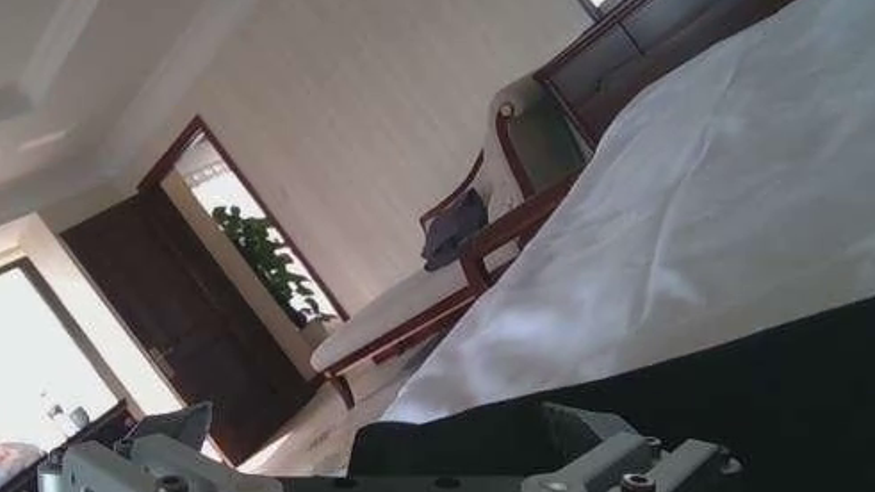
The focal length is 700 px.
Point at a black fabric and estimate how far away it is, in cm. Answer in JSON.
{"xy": [466, 216], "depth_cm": 338.5}
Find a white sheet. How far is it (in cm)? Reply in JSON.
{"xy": [747, 202], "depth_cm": 41.7}
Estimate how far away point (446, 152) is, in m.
3.882
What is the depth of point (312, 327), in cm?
505.8
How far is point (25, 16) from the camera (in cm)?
328.2
